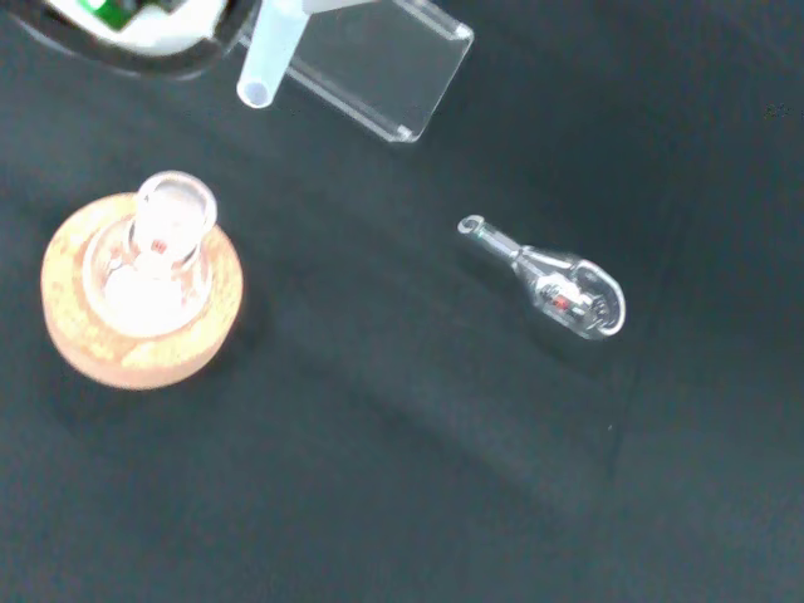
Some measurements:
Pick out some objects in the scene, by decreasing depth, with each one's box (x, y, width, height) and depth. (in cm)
1. clear plastic tray: [286, 0, 188, 143]; 45.2 cm
2. round cork stand: [41, 193, 201, 196]; 31.2 cm
3. clear glass flask: [82, 171, 135, 167]; 30.5 cm

